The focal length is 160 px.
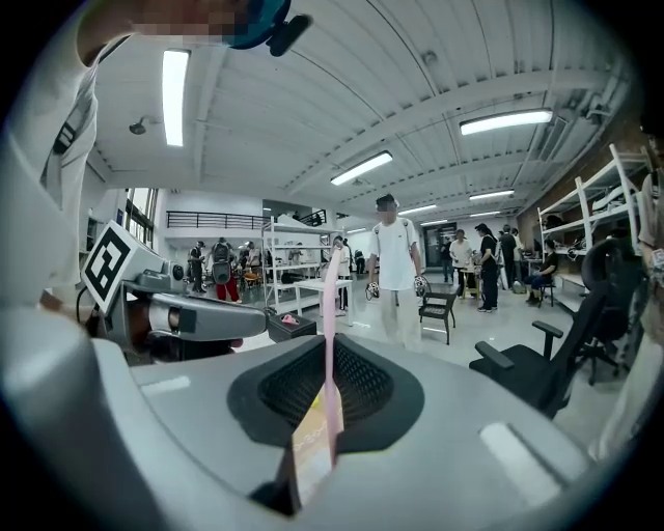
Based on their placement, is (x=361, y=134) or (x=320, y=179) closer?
(x=361, y=134)

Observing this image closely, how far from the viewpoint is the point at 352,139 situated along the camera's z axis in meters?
2.028

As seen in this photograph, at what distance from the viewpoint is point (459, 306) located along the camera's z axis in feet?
8.202

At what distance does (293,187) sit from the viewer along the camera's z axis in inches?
131.28

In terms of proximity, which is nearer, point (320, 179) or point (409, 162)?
point (409, 162)

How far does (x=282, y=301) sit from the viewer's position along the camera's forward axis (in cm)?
337.8

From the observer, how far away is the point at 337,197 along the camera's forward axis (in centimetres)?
449.0

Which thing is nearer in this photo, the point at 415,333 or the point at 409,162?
the point at 415,333

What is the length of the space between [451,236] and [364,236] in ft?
10.365

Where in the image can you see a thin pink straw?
(329,311)

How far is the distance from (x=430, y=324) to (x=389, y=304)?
4.043 feet

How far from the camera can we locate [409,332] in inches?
50.73

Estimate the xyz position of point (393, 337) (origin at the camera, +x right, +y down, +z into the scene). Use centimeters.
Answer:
(64.8, 80.2, 148.6)

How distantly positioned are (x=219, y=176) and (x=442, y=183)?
5299mm

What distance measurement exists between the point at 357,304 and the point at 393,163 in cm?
309.7

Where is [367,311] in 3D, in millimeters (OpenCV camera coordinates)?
(711, 1000, 2974)

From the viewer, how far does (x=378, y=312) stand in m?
2.900

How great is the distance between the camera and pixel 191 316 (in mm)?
102
